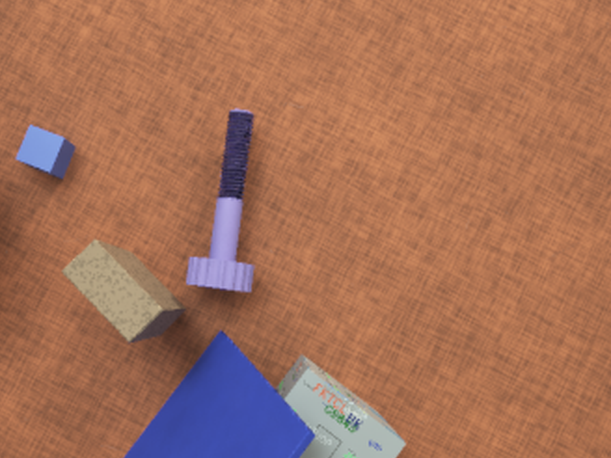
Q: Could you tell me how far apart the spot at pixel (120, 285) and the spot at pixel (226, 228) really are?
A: 8.1cm
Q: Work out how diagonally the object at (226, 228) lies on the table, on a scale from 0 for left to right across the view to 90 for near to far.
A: 83°
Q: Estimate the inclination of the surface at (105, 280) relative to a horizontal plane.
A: 0°
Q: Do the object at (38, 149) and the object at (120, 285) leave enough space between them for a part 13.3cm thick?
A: No
